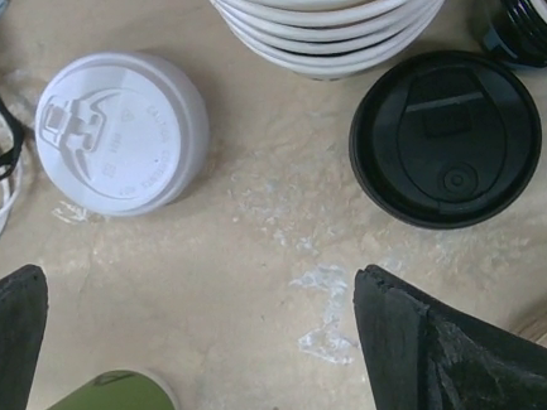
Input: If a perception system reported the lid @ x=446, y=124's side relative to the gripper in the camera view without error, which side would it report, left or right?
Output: Right
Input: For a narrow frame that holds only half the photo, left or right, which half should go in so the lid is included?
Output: Right
